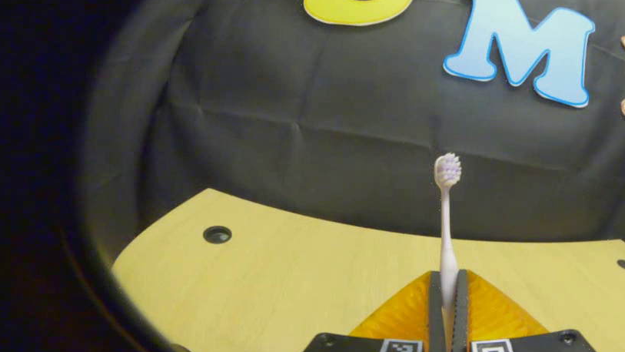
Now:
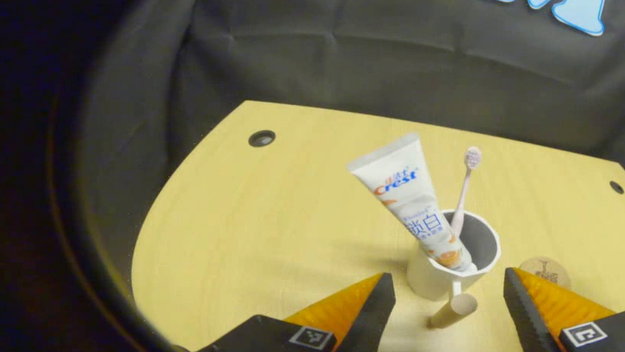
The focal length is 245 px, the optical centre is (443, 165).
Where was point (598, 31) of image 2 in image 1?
[583, 102]
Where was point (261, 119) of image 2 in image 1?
[220, 213]
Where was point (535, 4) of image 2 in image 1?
[515, 80]
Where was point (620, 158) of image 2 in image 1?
[621, 234]
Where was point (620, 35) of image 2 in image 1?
[605, 101]
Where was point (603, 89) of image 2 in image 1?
[596, 167]
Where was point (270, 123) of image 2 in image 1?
[229, 219]
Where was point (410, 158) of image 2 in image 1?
moved
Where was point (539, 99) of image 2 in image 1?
[529, 192]
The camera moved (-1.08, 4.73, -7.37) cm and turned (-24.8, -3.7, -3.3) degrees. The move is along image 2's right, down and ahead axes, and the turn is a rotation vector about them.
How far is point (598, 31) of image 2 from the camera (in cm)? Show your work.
Same point in image 1: (583, 102)
Lens distortion: too large to triangulate
Depth ≈ 49.1 cm
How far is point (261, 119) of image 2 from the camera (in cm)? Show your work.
Same point in image 1: (220, 213)
Lens distortion: too large to triangulate
Depth ≈ 46.1 cm
